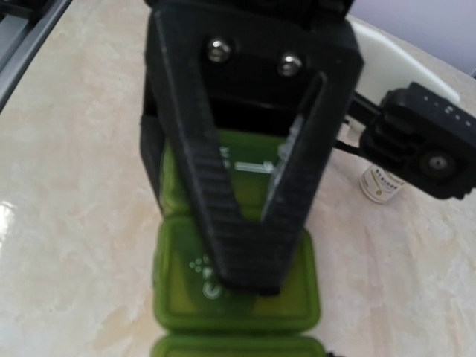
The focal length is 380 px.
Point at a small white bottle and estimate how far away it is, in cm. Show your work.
Location: (381, 185)
Edge pixels: (364, 172), (394, 196)
Size in pixels = sqrt((394 - 364)^2 + (196 - 172)^2) = 38 px
Real size ≈ 3.4 cm
Depth = focal length * real size / size in pixels = 380 * 3.4 / 38 = 34.0 cm
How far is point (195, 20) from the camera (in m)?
0.10
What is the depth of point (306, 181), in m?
0.09
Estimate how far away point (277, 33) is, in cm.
10.5
